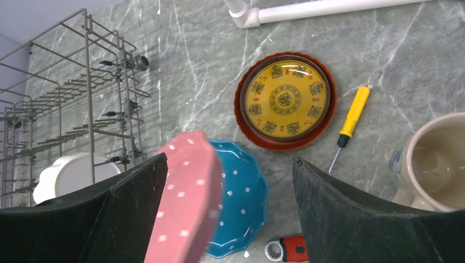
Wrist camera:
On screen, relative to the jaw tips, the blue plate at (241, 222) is lower.
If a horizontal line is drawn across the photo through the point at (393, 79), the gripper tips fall below it.
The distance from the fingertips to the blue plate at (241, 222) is 28.1cm.
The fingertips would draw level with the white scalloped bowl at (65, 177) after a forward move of 10.5cm.
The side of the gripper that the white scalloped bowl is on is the left.
